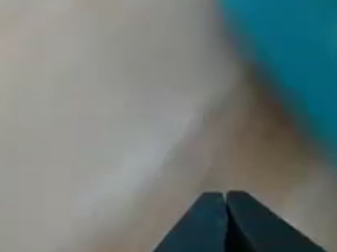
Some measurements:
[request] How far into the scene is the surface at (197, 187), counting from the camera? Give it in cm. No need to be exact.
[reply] 18cm.
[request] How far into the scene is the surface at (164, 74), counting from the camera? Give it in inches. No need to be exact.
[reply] 7in.
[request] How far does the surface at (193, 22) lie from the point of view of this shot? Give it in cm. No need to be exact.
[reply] 19cm.
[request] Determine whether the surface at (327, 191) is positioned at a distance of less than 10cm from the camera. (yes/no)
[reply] No.
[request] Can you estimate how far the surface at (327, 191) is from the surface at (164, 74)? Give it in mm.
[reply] 73mm.
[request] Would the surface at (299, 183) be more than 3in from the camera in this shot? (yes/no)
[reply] Yes.
